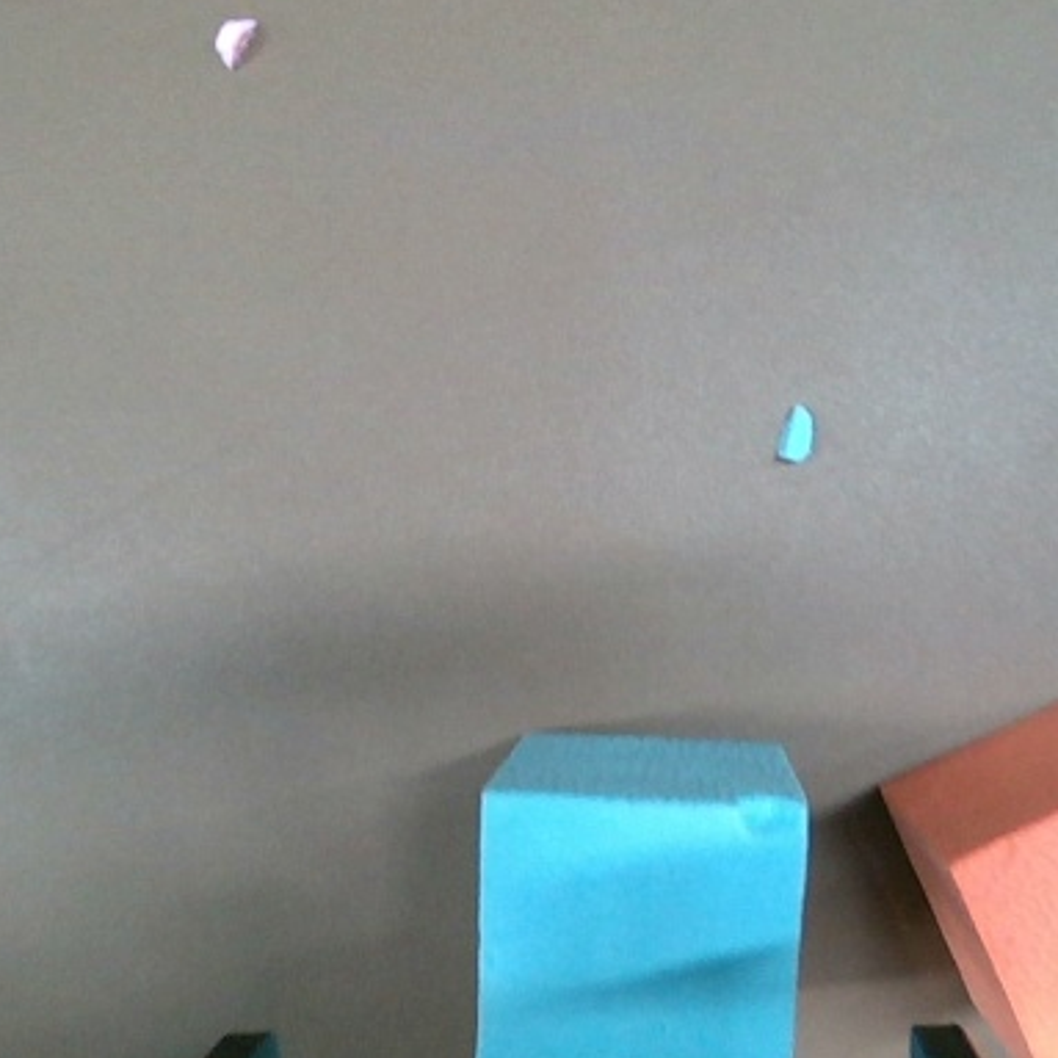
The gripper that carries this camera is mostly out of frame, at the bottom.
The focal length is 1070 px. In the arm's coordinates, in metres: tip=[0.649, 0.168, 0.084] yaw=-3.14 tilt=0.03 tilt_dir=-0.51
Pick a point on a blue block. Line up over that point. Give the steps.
Blue block: at (639, 929)
Going straight down, the gripper lands at: (613, 954)
Error right in the image ≈ 0.005 m
Error up in the image ≈ 0.004 m
Image right, in the arm's axes = (cos(yaw), sin(yaw)) = (cos(-3.14), sin(-3.14)) = (-1.000, -0.002)
Image up, in the arm's axes = (-sin(yaw), cos(yaw)) = (0.002, -1.000)
Move = error right × image right + error up × image up = 0.005 × (-1.000, -0.002) + 0.004 × (0.002, -1.000) = (-0.005, -0.004) m
New position = tip + move = (0.649, 0.168) + (-0.005, -0.004) = (0.644, 0.164) m
Distance to move = √((-0.005)² + (-0.004)²) = 0.006 m
Lined up before the move (within 0.02 m)? 0.006 < 0.02, so yes
